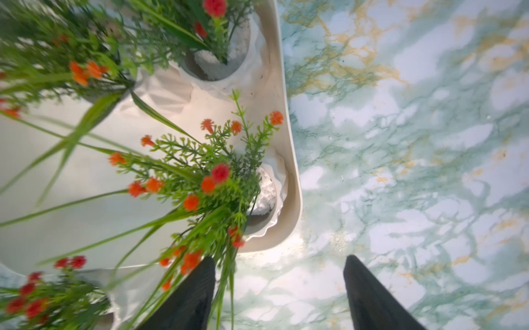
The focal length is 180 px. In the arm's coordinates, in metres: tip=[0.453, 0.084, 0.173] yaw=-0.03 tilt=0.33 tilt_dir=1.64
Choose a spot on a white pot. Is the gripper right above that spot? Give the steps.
White pot: pixel (247, 79)
Going straight down, the gripper lands at: (278, 206)
Offset right in the image ~ -0.031 m
Offset up in the image ~ 0.111 m
Image right, in the arm's axes = (cos(yaw), sin(yaw)) = (cos(-0.03), sin(-0.03)) = (1.000, -0.030)
Image up, in the arm's axes = (-sin(yaw), cos(yaw)) = (0.030, 1.000)
Move = offset right * image right + offset up * image up = -0.031 * (1.000, -0.030) + 0.111 * (0.030, 1.000) = (-0.028, 0.112) m
Target = tip + move = (0.453, 0.084) + (-0.028, 0.112) = (0.425, 0.196) m
Length of the move = sqrt((-0.028)**2 + 0.112**2) = 0.115 m
Lined up (within 0.02 m)? 0.115 >= 0.02, so no
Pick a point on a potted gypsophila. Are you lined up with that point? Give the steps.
Potted gypsophila: pixel (65, 303)
Going straight down, the gripper lands at: (278, 206)
Offset right in the image ~ -0.224 m
Offset up in the image ~ -0.102 m
Image right, in the arm's axes = (cos(yaw), sin(yaw)) = (cos(-0.03), sin(-0.03)) = (1.000, -0.030)
Image up, in the arm's axes = (-sin(yaw), cos(yaw)) = (0.030, 1.000)
Move = offset right * image right + offset up * image up = -0.224 * (1.000, -0.030) + (-0.102) * (0.030, 1.000) = (-0.227, -0.095) m
Target = tip + move = (0.453, 0.084) + (-0.227, -0.095) = (0.226, -0.011) m
Length of the move = sqrt((-0.227)**2 + (-0.095)**2) = 0.246 m
Lined up (within 0.02 m)? 0.246 >= 0.02, so no
